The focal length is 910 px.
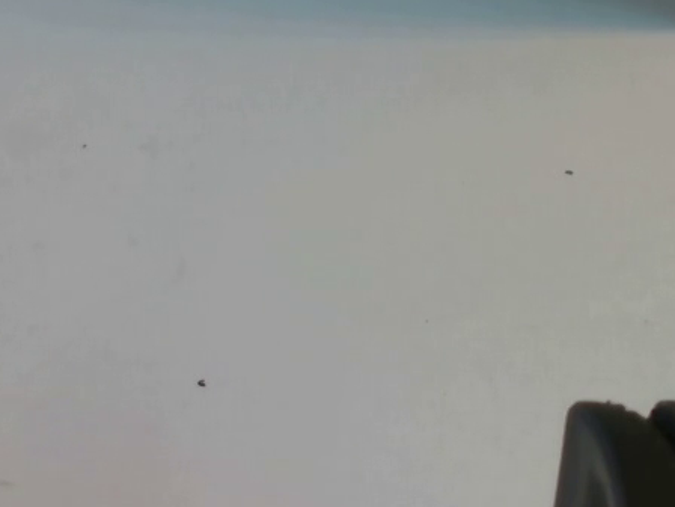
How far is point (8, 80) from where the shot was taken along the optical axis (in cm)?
38.8

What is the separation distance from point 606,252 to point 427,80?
0.11 meters

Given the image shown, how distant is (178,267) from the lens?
0.30m

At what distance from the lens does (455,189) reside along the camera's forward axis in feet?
1.04

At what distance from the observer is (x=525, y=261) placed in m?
0.29

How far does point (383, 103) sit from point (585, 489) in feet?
0.87

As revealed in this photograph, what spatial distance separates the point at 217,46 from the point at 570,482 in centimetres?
31.9

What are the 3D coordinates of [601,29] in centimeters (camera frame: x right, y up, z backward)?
(10.8, 9.1, -38.7)

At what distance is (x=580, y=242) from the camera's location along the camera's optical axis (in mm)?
293

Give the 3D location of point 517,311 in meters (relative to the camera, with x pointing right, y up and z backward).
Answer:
(0.053, -0.017, -0.273)

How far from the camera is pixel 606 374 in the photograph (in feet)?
0.83

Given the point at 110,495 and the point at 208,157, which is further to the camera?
the point at 208,157

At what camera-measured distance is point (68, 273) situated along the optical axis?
0.979 ft

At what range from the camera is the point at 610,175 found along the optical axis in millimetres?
317

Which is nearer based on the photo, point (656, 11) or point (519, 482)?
point (519, 482)

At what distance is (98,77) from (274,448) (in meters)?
0.21

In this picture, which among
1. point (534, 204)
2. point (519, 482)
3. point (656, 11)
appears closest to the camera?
point (519, 482)

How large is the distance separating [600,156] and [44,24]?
25.8 centimetres

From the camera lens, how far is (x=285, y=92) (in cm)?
36.8

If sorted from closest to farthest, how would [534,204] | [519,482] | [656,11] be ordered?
[519,482]
[534,204]
[656,11]

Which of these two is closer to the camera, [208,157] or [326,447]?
[326,447]

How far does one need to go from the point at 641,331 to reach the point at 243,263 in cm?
12.2

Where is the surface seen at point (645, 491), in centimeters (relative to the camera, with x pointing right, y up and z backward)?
(3.0, -2.3, -9.2)
